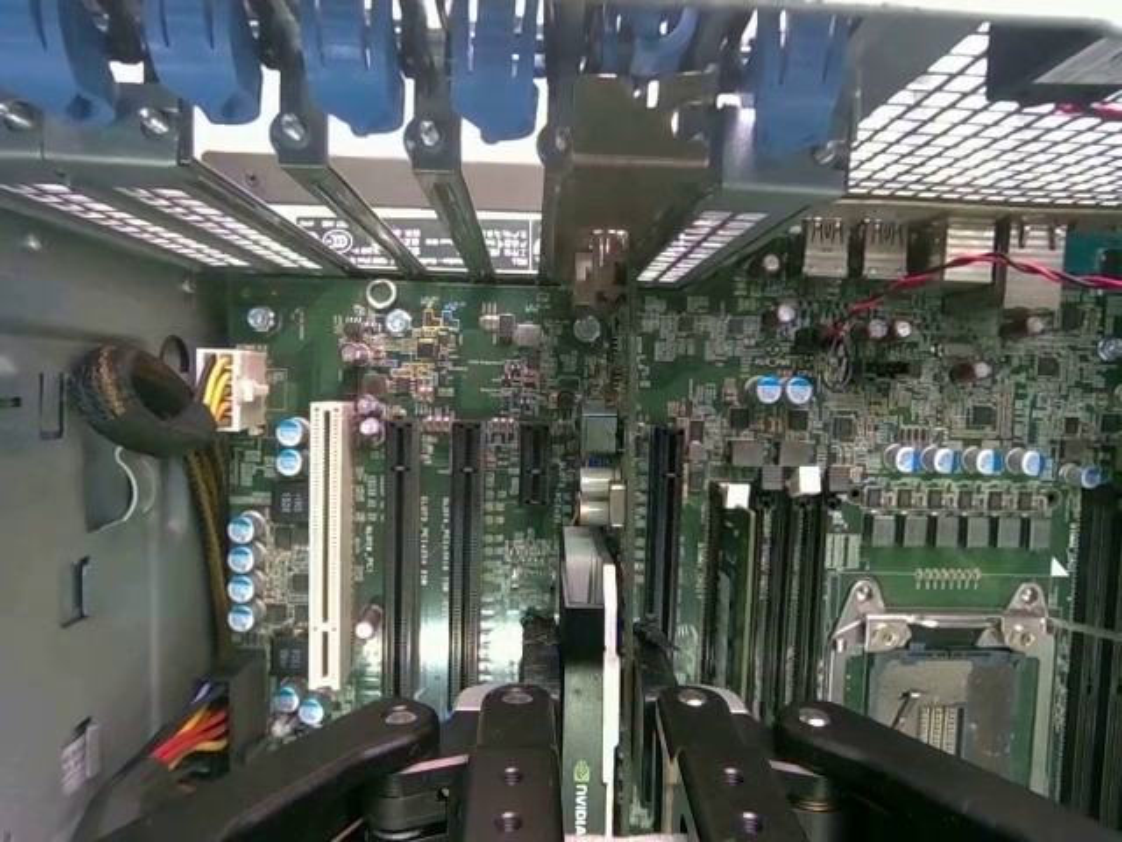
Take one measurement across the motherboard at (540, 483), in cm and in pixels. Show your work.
Actual span ≈ 28.3 cm
Edges: (233, 460), (1109, 528)
Apparent span = √((1109 - 233)² + (528 - 460)²) = 879 px
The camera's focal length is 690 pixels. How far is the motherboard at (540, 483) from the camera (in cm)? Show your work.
Distance = focal length · actual span / apparent span = 690 · 28.3 / 879 = 22.2 cm
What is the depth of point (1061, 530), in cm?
22.5
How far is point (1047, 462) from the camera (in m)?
0.223
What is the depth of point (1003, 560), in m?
0.225
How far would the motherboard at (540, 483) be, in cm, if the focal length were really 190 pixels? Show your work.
Distance = focal length · actual span / apparent span = 190 · 28.3 / 879 = 6.1 cm
